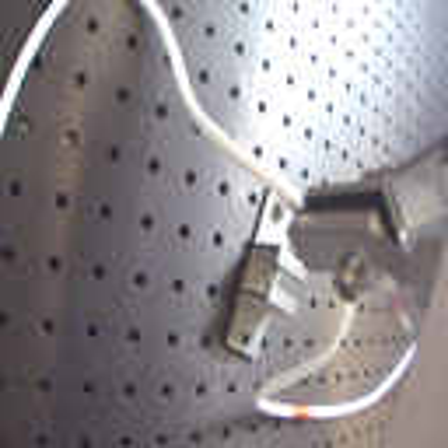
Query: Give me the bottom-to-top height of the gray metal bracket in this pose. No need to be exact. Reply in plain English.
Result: I'd say 3 cm.
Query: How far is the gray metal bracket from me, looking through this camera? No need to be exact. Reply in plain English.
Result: Its depth is about 23 cm.
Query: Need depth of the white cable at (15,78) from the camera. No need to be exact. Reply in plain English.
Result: The camera is 15 cm from the white cable at (15,78).
